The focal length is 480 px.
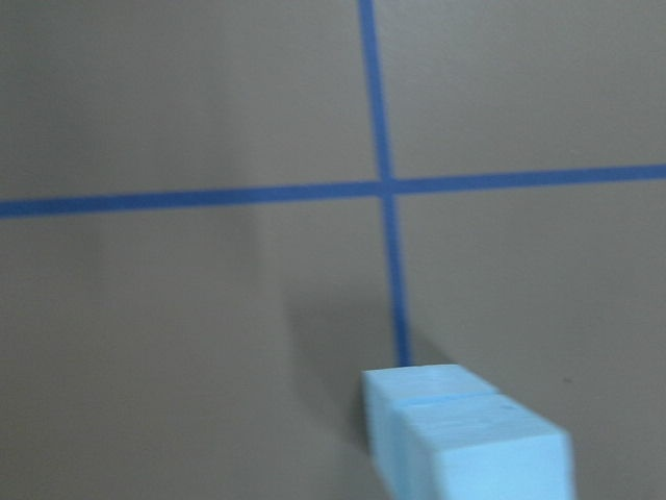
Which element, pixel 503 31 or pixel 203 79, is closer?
pixel 203 79

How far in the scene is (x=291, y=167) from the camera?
0.947 ft

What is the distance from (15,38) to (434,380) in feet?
0.984

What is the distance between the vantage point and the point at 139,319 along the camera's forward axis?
0.922 ft

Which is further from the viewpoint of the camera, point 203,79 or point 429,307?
point 429,307

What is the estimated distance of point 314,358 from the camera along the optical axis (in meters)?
0.293

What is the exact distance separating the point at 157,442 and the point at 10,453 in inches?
3.22

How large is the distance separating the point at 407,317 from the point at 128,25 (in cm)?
23.6

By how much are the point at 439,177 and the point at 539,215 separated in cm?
7.0

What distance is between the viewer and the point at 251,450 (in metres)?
0.291

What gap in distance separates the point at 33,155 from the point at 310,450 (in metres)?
0.235

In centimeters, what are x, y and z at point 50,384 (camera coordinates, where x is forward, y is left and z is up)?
(27.6, 16.2, -7.6)

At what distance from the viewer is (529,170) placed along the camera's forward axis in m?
0.306

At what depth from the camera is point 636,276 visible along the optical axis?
12.45 inches

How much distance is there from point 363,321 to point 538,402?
0.415 ft

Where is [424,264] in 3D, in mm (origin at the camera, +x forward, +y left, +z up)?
(300, -56, -7)

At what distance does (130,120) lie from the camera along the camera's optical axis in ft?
0.909

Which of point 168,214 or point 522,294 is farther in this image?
point 522,294

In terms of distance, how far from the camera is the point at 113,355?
280mm

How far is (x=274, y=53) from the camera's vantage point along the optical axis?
11.22 inches

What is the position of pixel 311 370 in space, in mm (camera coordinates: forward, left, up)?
(293, 13, -72)
